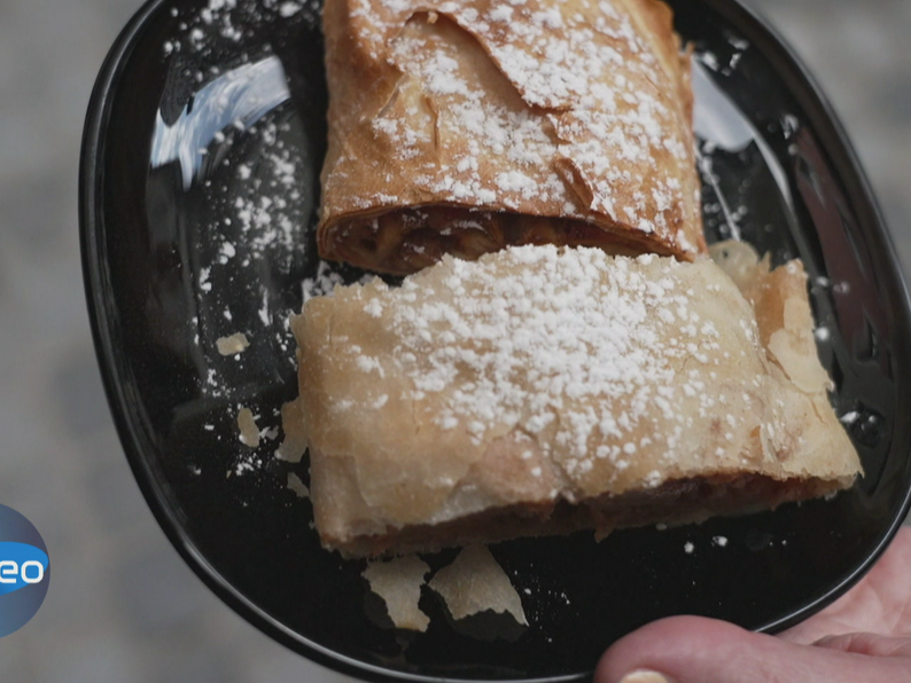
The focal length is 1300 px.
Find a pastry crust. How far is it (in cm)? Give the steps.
Location: (560, 400)
Edge pixels: (283, 416), (828, 383)
Size in the image = sqrt((828 - 283)^2 + (416 - 383)^2) = 546 px
True size ≈ 12.3 cm
Depth = focal length * true size / size in the image = 1300 * 12.3 / 546 = 29.3 cm
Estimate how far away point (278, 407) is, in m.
0.308
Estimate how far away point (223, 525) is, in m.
0.288
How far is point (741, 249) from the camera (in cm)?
35.7
